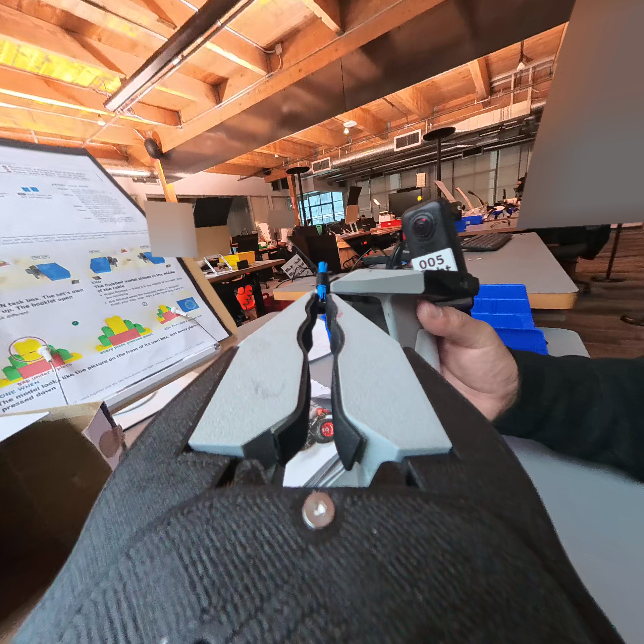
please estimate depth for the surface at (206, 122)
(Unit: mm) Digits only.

4988

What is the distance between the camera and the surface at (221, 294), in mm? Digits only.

2044

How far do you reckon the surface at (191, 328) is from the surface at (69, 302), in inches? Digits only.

6

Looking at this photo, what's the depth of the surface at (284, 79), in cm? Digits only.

396

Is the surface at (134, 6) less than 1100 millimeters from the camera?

no

